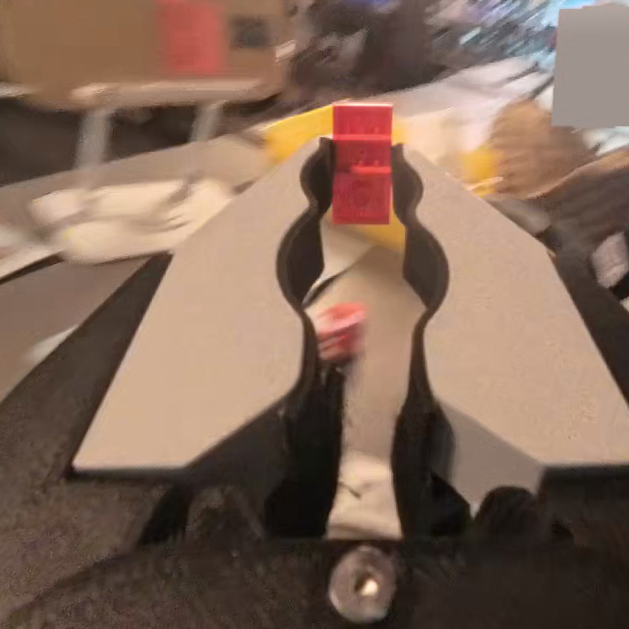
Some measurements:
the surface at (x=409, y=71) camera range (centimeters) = 378.8
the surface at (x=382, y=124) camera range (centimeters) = 13.8
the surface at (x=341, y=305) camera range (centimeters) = 55.0
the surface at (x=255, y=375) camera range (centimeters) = 7.9
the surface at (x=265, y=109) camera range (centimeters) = 341.6
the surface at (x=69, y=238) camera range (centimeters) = 61.1
